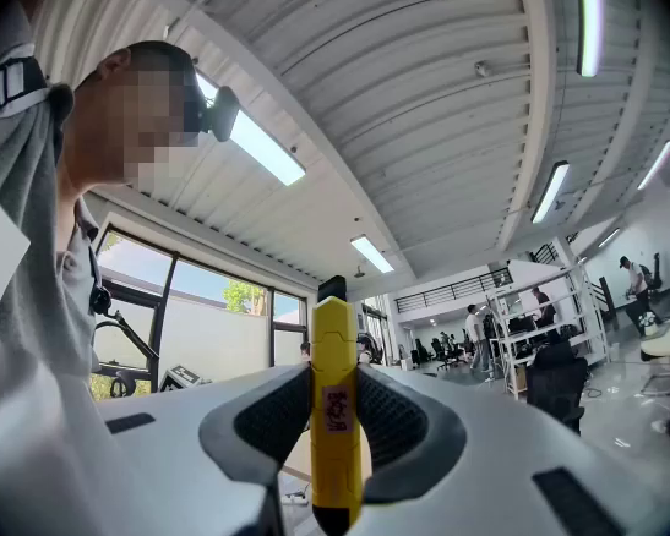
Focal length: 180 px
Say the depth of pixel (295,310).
383.0cm
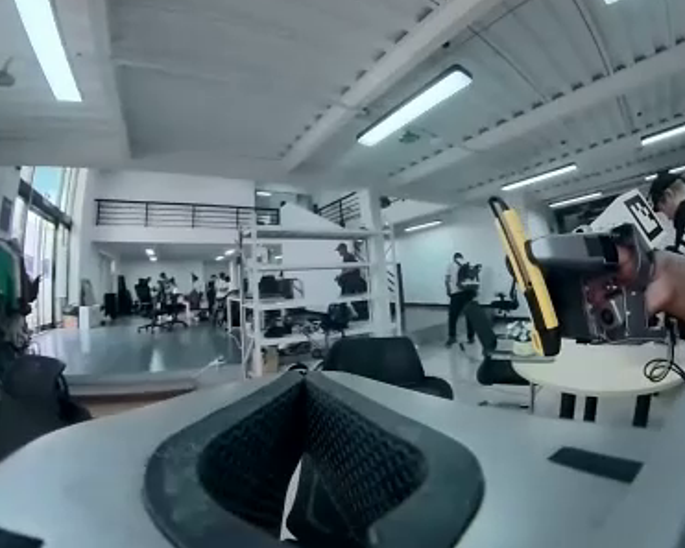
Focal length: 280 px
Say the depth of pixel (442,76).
167.5cm
